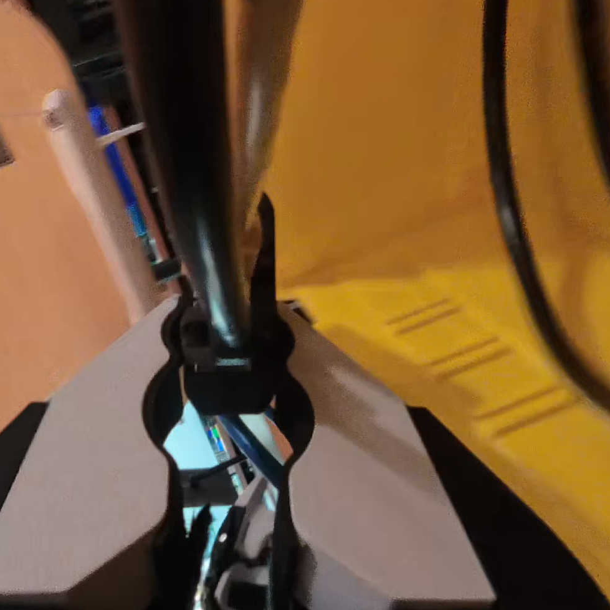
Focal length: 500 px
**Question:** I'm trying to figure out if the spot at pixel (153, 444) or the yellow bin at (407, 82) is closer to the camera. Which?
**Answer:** The spot at pixel (153, 444).

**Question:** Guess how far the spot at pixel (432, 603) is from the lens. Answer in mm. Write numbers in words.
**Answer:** Sixty-two millimetres.

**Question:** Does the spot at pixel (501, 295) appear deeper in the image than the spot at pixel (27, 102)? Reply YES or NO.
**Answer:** NO.

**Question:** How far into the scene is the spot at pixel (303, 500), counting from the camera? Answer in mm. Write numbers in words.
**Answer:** Seventy-four millimetres.

